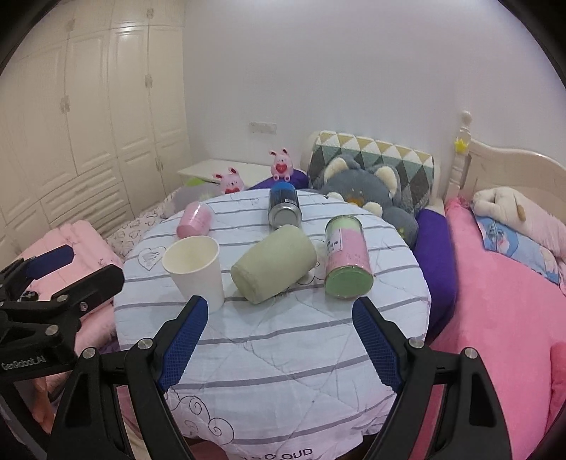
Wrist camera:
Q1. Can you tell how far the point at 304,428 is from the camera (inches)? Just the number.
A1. 6

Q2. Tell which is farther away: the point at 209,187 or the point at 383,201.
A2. point at 209,187

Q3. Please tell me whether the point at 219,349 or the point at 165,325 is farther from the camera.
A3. point at 219,349

